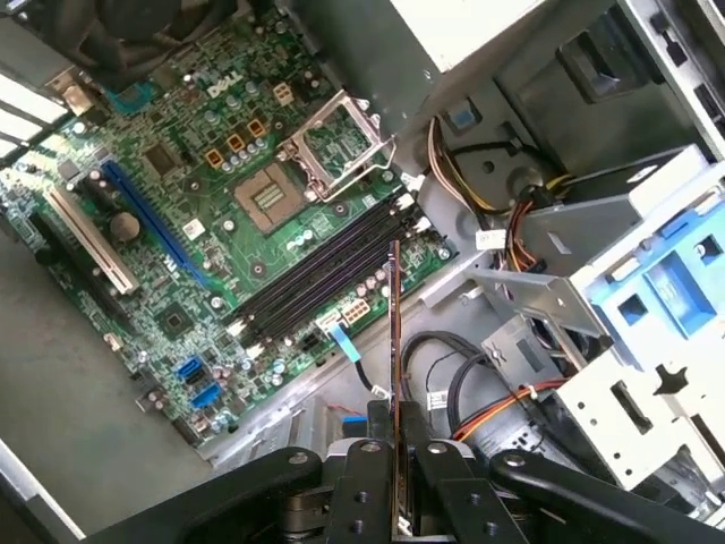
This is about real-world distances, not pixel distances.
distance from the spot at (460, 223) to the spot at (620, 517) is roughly 282 millimeters
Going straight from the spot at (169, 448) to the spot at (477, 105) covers 342 millimeters.
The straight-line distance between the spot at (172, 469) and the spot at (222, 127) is 242 millimeters.
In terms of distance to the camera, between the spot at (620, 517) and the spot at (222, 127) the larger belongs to the spot at (222, 127).
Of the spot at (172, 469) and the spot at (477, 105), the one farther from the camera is the spot at (477, 105).
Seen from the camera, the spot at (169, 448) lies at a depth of 313 millimeters.
